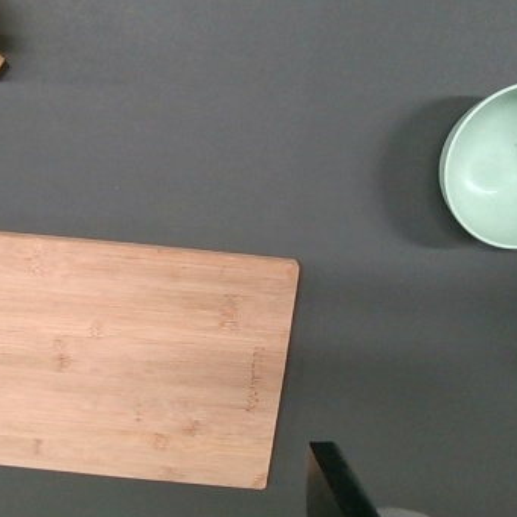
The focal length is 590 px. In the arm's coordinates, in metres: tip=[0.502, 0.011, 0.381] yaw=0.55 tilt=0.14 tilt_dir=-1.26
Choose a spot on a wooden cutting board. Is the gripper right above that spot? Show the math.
Wooden cutting board: pixel (128, 360)
Spot straight below the gripper: (176, 233)
Error right in the picture: about -0.049 m
Error up in the picture: about -0.121 m
Picture right, in the arm's axes = (cos(yaw), sin(yaw)) = (cos(0.55), sin(0.55)) = (0.853, 0.523)
Picture up, in the arm's axes = (-sin(yaw), cos(yaw)) = (-0.523, 0.853)
Move = error right * picture right + error up * picture up = -0.049 * (0.853, 0.523) + (-0.121) * (-0.523, 0.853) = (0.021, -0.129) m
New position = tip + move = (0.502, 0.011) + (0.021, -0.129) = (0.523, -0.118) m
Distance to move = sqrt(0.021^2 + (-0.129)^2) = 0.131 m
Lined up (within 0.02 m)? 0.131 >= 0.02, so no
